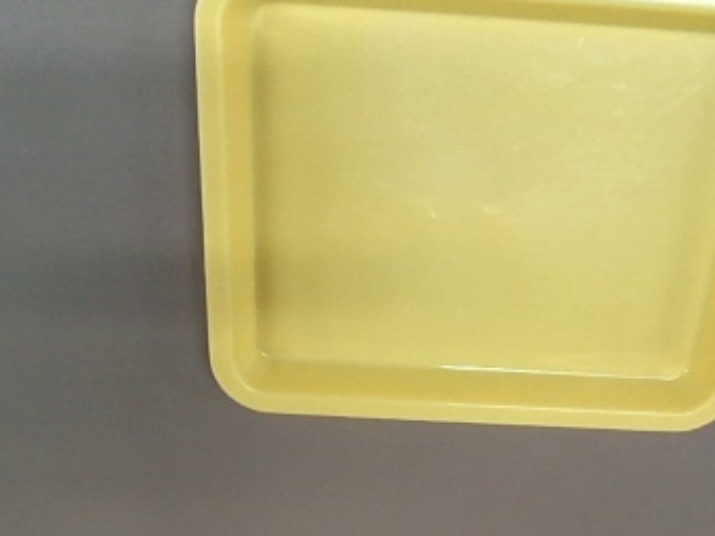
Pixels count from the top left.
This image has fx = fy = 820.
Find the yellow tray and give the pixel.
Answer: (236, 181)
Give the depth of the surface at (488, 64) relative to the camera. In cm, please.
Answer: About 46.7 centimeters.
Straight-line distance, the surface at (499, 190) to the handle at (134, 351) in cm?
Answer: No handle in this image.
